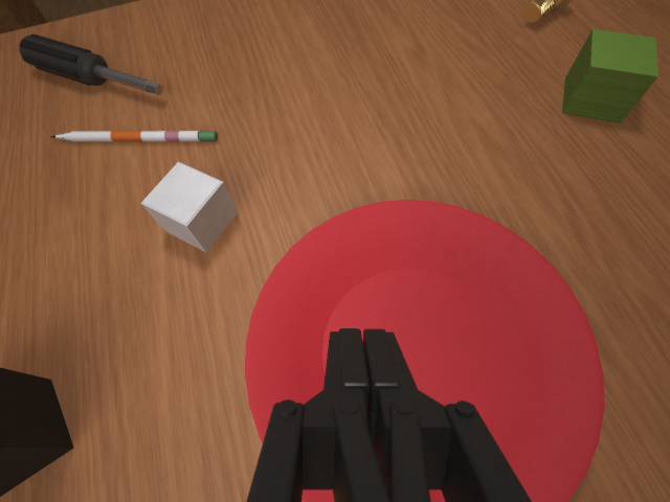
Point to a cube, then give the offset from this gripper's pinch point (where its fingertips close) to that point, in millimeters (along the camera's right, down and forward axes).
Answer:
(610, 75), offset (171, -152, 116)

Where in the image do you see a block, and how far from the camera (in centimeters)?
[192,206], 22.4 centimeters

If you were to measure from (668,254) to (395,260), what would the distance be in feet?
0.537

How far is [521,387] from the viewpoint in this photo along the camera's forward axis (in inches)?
7.74

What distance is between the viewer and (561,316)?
201 mm

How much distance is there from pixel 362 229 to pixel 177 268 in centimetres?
11.9

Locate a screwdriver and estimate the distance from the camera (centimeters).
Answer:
[76, 64], 30.8 centimeters

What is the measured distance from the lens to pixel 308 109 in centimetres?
30.4

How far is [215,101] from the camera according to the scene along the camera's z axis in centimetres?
31.3

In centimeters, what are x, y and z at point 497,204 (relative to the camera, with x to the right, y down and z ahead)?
(10.7, -3.1, 25.5)

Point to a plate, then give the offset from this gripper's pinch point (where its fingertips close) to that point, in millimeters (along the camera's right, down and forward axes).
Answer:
(446,327), offset (53, 5, 77)

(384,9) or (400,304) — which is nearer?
(400,304)

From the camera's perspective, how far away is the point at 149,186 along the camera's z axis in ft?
0.908

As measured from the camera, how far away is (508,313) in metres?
0.214

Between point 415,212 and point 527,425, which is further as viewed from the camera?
point 415,212

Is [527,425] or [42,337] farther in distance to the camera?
[42,337]

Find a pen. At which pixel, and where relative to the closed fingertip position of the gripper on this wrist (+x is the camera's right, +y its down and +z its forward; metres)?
(139, 136), offset (-0.155, -0.123, 0.152)

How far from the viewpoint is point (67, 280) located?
0.245 metres

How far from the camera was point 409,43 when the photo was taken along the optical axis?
0.334 metres

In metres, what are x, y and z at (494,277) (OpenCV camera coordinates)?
(0.091, 0.015, 0.221)

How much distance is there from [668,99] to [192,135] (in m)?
0.355

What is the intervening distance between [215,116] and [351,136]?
0.109m
